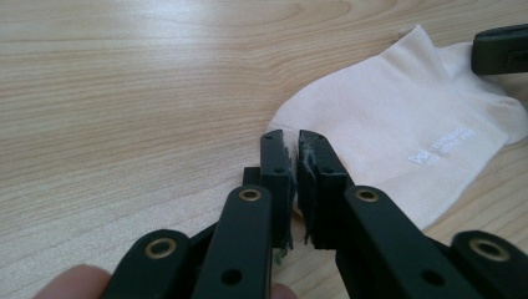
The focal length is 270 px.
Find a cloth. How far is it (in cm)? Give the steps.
Location: (416, 120)
Opposite edges: (350, 66), (464, 188)
Size in pixels = √((464 - 350)² + (188 - 66)²) = 167 px
Real size ≈ 8.1 cm
Distance from the camera = focal length × real size / size in pixels = 270 × 8.1 / 167 = 13.1 cm
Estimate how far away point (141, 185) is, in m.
0.098
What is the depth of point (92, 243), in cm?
8.6
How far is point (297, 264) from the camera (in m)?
0.098
